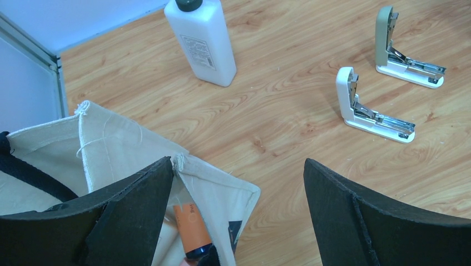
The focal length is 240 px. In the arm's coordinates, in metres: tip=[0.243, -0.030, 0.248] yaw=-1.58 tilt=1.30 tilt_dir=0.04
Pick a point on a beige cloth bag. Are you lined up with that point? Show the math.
Beige cloth bag: pixel (90, 148)
Going straight down, the gripper lands at: (263, 208)
Gap right in the image ≈ -0.099 m
Gap up in the image ≈ 0.011 m
Image right, in the arm's axes = (cos(yaw), sin(yaw)) = (cos(-1.58), sin(-1.58)) = (-0.009, -1.000)
Image up, in the arm's axes = (-sin(yaw), cos(yaw)) = (1.000, -0.009)
Move = gap right × image right + gap up × image up = -0.099 × (-0.009, -1.000) + 0.011 × (1.000, -0.009) = (0.012, 0.099) m
Target = tip + move = (0.243, -0.030) + (0.012, 0.099) = (0.255, 0.069) m
Length of the move = √(0.012² + 0.099²) = 0.100 m
Lined up (within 0.02 m)? 0.100 ≥ 0.02, so no
